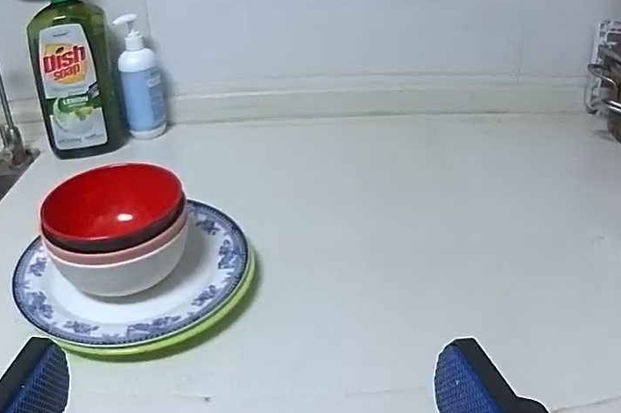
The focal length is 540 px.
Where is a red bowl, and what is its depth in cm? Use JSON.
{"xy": [104, 207], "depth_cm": 45.8}
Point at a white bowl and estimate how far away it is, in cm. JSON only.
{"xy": [123, 278], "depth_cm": 39.6}
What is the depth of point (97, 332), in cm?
38.3
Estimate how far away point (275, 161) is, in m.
0.667
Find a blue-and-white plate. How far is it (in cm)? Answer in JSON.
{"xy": [211, 267], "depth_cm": 45.4}
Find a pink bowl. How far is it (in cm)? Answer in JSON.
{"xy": [163, 239], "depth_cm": 39.9}
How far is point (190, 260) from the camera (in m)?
0.468
